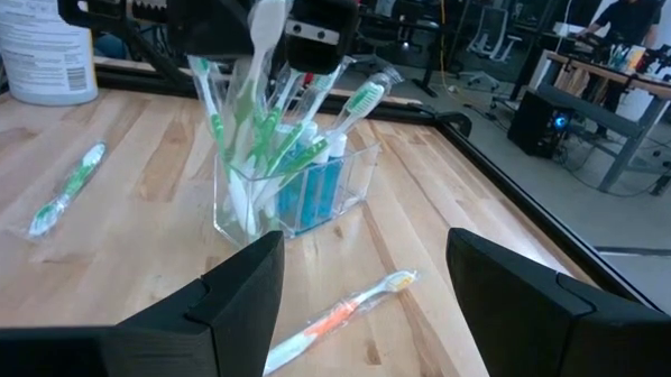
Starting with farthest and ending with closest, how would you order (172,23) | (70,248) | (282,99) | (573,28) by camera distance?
1. (573,28)
2. (70,248)
3. (282,99)
4. (172,23)

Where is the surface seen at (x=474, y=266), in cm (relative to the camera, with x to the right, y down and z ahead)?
(3.6, 2.0, 9.5)

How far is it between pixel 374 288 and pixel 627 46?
3803 mm

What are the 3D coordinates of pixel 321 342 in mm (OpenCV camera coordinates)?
(-10, 113, 268)

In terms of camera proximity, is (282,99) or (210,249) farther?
(210,249)

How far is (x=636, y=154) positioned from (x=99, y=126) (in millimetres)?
3823

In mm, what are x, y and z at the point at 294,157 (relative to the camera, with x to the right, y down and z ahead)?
(-32, -24, 288)

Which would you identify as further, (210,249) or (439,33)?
(439,33)

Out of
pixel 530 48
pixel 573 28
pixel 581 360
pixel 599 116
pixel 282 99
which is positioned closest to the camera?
pixel 581 360

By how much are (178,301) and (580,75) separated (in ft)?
12.91

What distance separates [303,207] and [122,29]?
19.9 centimetres

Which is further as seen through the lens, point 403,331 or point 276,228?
point 276,228

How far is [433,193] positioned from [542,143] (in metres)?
3.14

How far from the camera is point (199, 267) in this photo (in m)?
0.31

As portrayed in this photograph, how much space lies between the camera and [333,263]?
34.5 cm

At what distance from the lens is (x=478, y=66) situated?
16.945 feet

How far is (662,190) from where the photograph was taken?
302.1cm

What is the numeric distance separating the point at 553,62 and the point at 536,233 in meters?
3.69

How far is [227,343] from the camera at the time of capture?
0.07 metres

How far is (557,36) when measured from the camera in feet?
11.47

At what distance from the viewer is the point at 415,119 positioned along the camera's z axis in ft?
2.46

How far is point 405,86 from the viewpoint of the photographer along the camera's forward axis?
4.49 metres

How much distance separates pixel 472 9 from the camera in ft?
15.86
